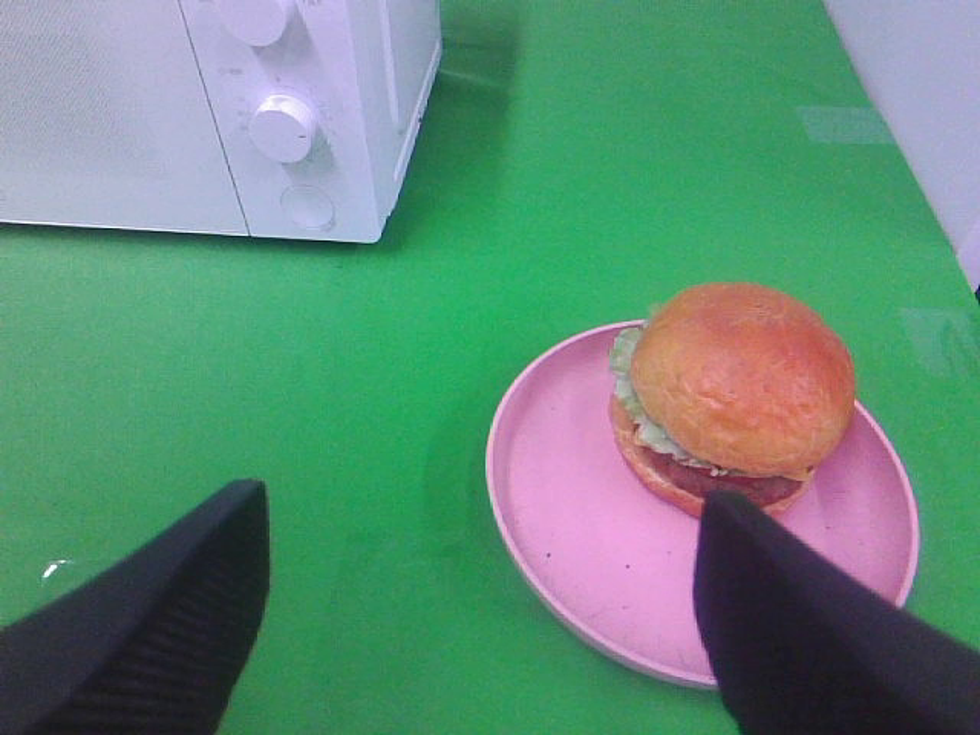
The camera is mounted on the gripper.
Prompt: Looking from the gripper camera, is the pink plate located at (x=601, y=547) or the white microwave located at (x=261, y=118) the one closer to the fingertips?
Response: The pink plate

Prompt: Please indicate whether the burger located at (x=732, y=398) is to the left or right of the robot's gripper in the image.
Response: Right

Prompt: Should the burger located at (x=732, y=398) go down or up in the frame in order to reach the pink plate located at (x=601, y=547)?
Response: Down

